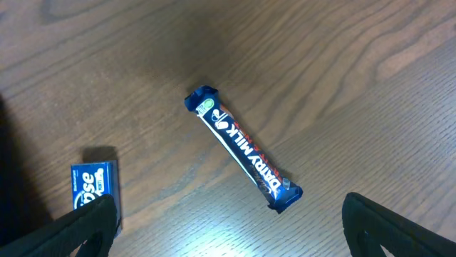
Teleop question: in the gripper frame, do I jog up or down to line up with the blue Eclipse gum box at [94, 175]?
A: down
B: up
A
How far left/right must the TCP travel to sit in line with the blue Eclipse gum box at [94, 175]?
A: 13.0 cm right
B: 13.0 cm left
B
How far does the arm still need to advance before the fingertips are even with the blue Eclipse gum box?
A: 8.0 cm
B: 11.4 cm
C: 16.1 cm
B
